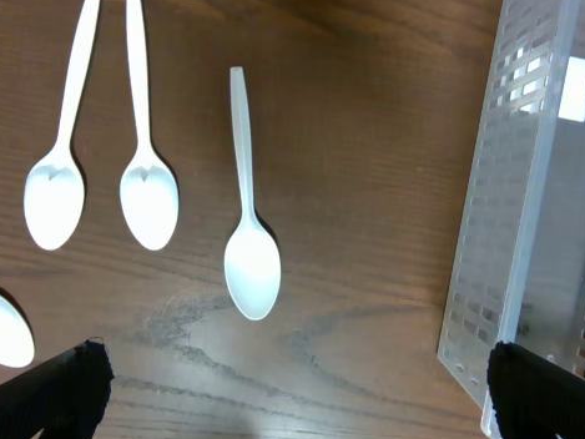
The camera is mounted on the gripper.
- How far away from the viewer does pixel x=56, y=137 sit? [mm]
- Maybe 265 mm.
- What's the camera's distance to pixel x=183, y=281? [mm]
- Its depth is about 279 mm.
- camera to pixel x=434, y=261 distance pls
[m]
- Somewhere near 0.295 m.
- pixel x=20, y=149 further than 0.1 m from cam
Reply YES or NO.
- YES
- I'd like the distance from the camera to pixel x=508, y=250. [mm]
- About 222 mm from the camera.
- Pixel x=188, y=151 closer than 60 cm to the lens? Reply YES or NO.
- YES
